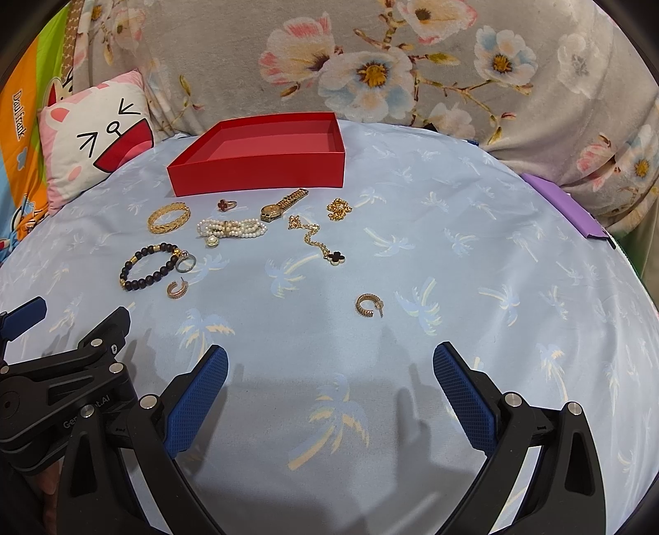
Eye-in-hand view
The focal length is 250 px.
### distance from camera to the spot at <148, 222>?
25.3 cm

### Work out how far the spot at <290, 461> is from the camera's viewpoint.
10.2 cm

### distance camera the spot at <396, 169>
36.7 cm

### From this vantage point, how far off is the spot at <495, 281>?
19.8 cm

